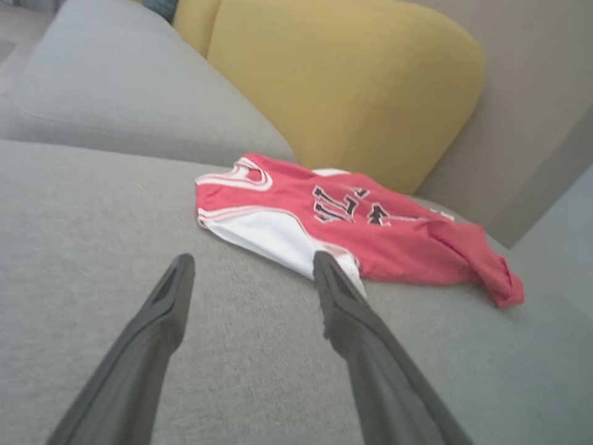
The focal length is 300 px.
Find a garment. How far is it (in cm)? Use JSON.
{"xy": [275, 215], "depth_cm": 25.9}
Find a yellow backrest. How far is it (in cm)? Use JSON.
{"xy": [357, 70], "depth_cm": 59.1}
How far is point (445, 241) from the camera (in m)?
0.320
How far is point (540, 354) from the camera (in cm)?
29.7
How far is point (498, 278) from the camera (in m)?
0.321
